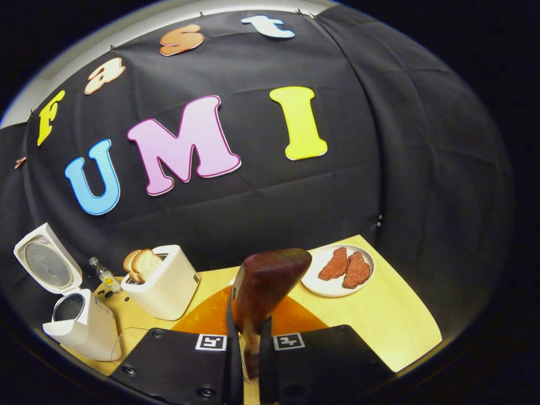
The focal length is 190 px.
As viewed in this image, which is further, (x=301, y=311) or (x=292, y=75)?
(x=292, y=75)

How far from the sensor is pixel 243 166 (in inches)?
23.24

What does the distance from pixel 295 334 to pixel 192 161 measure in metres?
0.607

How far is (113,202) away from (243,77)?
0.733m

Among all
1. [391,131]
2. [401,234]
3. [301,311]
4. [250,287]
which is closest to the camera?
[250,287]

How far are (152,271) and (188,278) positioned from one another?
0.122 metres

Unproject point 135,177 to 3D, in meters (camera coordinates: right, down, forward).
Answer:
(-0.485, -0.109, 0.520)

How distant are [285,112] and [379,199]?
0.595 m

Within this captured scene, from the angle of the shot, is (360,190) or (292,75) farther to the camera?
(360,190)

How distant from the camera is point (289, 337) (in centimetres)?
6.0

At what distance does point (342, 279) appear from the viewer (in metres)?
0.400

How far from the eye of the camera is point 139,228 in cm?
57.2

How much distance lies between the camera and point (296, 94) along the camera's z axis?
0.545 m

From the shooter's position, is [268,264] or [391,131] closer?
[268,264]

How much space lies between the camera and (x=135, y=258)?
330 mm

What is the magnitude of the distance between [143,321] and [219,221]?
1.593ft

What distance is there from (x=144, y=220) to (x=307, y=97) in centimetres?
81.6

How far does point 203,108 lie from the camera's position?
50.7 centimetres

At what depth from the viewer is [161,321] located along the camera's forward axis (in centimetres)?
33.2

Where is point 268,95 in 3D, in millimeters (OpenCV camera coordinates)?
(6, -425, 531)

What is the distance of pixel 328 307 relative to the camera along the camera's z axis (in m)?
0.333

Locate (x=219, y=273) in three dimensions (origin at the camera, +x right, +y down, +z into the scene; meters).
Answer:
(-0.163, 0.268, 0.541)

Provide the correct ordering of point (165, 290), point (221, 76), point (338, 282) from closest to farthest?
point (165, 290), point (338, 282), point (221, 76)
